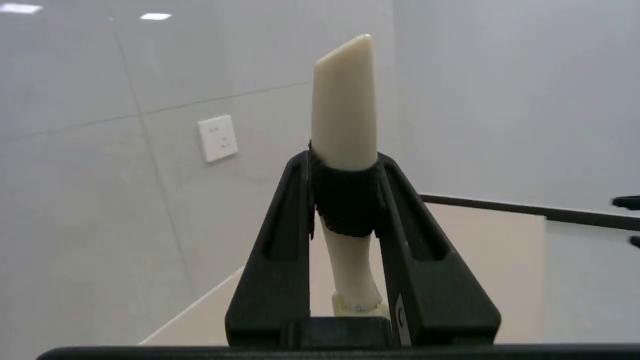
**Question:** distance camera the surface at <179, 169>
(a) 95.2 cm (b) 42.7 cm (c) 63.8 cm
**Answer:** c

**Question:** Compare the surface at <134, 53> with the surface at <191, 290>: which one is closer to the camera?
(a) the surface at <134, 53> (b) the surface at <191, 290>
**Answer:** a

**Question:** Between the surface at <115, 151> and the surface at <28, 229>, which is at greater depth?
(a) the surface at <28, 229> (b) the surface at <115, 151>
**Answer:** b

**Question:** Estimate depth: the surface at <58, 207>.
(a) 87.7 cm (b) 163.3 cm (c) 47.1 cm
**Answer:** c

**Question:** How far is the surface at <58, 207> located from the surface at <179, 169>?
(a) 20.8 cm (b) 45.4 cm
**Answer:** a

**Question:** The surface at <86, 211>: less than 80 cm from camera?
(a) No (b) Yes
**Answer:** b

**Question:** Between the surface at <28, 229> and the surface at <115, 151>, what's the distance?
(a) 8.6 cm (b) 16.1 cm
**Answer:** b

